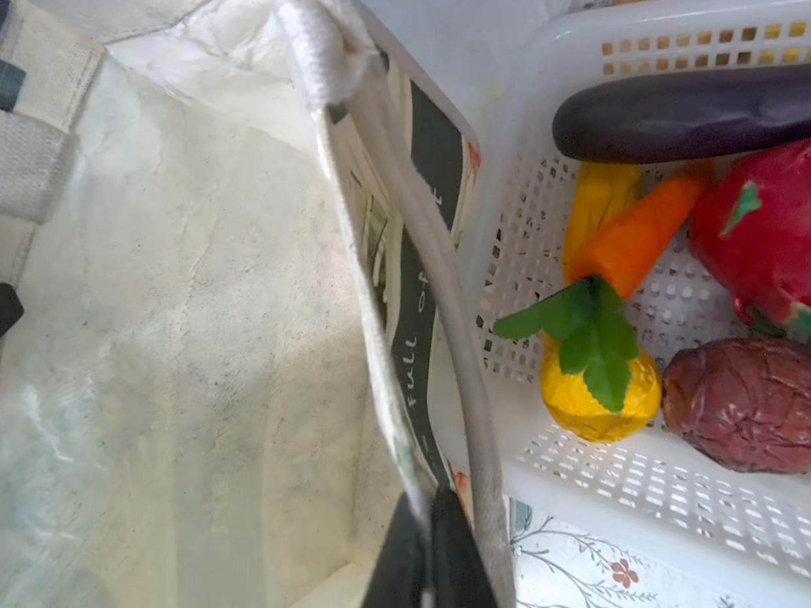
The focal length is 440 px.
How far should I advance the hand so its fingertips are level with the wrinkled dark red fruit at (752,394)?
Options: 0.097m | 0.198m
0.097m
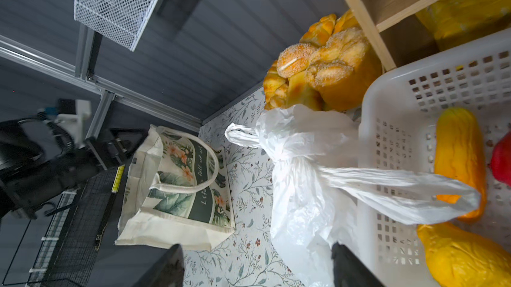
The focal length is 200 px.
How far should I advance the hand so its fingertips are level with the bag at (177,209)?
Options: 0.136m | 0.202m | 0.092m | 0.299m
0.299m
